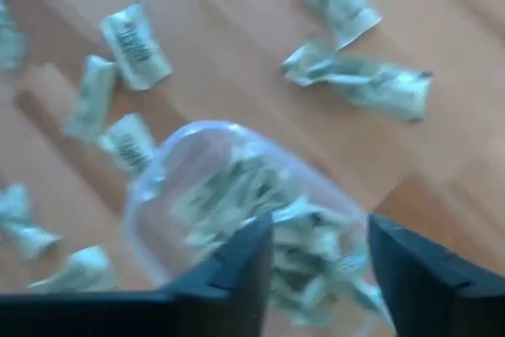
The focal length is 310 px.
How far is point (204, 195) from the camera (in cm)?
20.7
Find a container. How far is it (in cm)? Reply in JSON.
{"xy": [193, 153], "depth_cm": 21.2}
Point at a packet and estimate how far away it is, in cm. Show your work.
Location: (141, 60)
Edges: (115, 58), (154, 40)
Span in the image = √((154 − 115)² + (58 − 40)²) = 43 px
Actual span ≈ 3.2 cm
Distance = focal length × actual span ÷ span in the image = 310 × 3.2 ÷ 43 = 23.1 cm
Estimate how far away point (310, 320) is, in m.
0.199
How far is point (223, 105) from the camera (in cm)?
21.5
